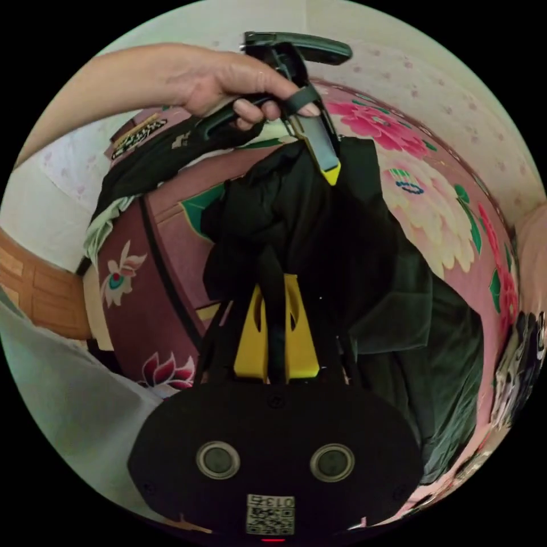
Query: What depth does the camera see pixel (190, 235) at? Answer in a sentence.
Result: It's about 28.1 centimetres away.
Query: camera to pixel (217, 191) distance pls
Answer in a sentence.
Result: It's 31.0 centimetres away.
Query: Range to pixel (145, 298)? Answer in a sentence.
Result: The camera is 25.1 centimetres from pixel (145, 298).
Query: What's the as-the-crow-flies distance from pixel (145, 298) to pixel (189, 212)? Tell me briefly.
Result: About 19.9 centimetres.
